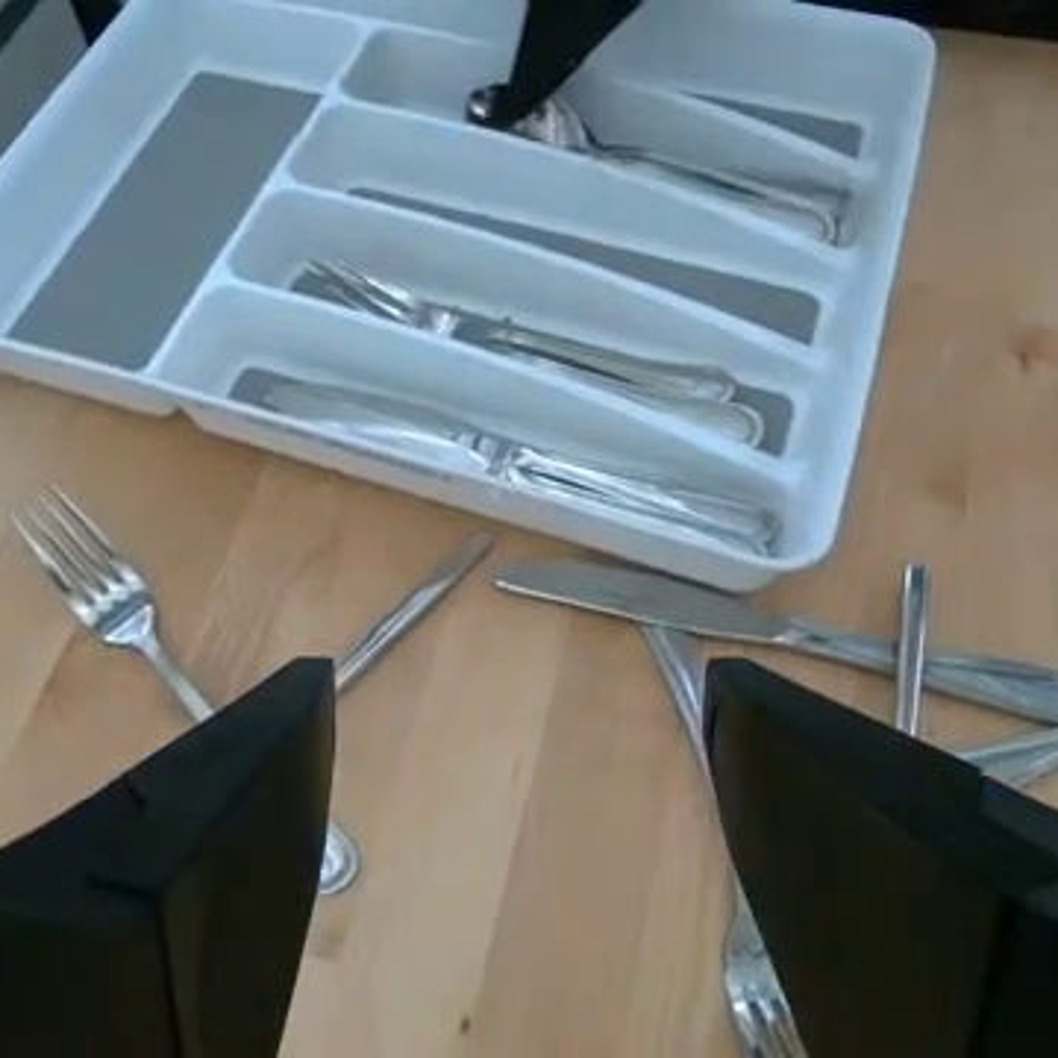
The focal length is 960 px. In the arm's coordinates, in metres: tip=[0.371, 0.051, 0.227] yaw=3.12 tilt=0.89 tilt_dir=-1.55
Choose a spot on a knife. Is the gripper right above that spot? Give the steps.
Knife: pixel (789, 624)
Going straight down, the gripper lands at: (516, 962)
Error right in the picture ≈ 0.107 m
Error up in the picture ≈ 0.114 m
Picture right, in the arm's axes = (cos(yaw), sin(yaw)) = (cos(3.12), sin(3.12)) = (-1.000, 0.022)
Picture up, in the arm's axes = (-sin(yaw), cos(yaw)) = (-0.022, -1.000)
Move = error right × picture right + error up × picture up = 0.107 × (-1.000, 0.022) + 0.114 × (-0.022, -1.000) = (-0.110, -0.112) m
New position = tip + move = (0.371, 0.051) + (-0.110, -0.112) = (0.261, -0.061) m
Distance to move = √((-0.110)² + (-0.112)²) = 0.157 m
Lined up (within 0.02 m)? 0.157 ≥ 0.02, so no
